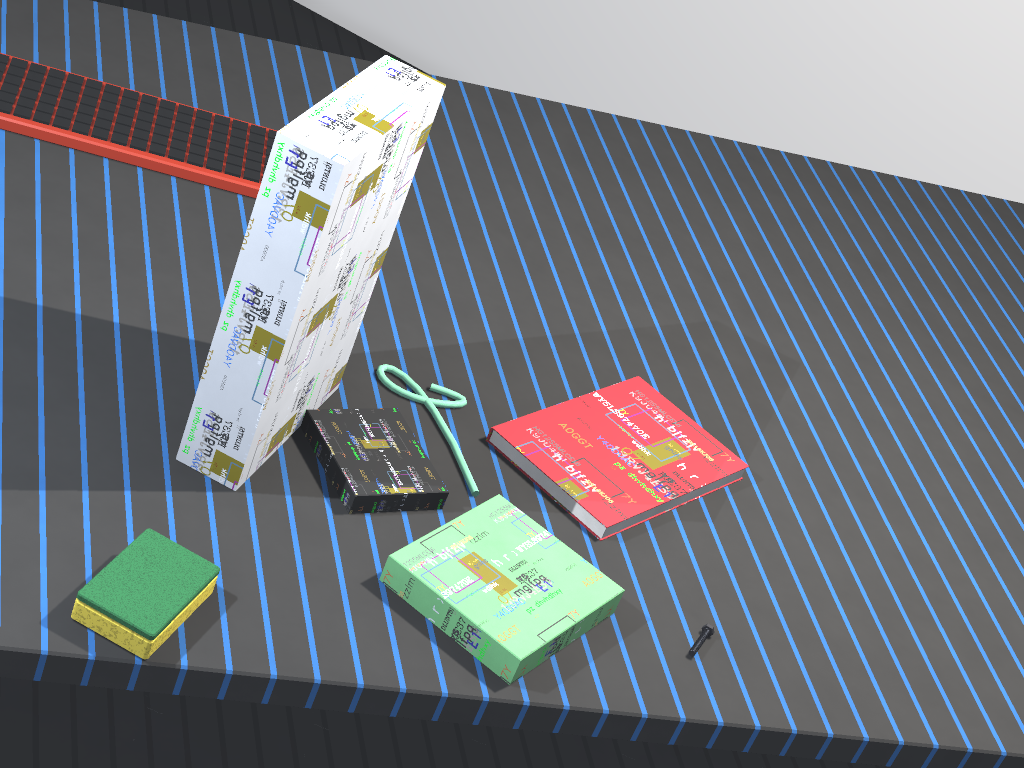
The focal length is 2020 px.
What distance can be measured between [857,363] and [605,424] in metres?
0.408

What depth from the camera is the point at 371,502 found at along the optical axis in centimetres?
164.8

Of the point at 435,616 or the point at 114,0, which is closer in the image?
the point at 435,616

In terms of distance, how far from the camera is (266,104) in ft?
7.115

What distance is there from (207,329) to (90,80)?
0.397 metres

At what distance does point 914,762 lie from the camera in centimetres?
166.4

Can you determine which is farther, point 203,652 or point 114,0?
point 114,0

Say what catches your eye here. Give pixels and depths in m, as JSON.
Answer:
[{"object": "keyboard", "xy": [132, 127], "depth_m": 2.005}, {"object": "sponge", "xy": [145, 593], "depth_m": 1.450}]

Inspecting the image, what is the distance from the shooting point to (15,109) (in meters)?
1.952

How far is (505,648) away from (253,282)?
337 mm

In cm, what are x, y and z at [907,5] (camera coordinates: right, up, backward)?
(71.2, 68.1, -363.4)

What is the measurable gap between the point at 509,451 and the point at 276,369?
0.298 metres

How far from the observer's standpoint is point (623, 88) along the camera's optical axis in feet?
12.906

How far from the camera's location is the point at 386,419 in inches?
68.28

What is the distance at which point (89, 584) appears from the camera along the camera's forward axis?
1439 millimetres

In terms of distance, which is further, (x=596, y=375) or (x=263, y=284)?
(x=596, y=375)

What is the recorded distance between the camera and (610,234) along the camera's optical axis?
2.192m

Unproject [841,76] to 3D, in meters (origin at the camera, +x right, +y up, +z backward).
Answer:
(0.610, 0.569, -3.738)
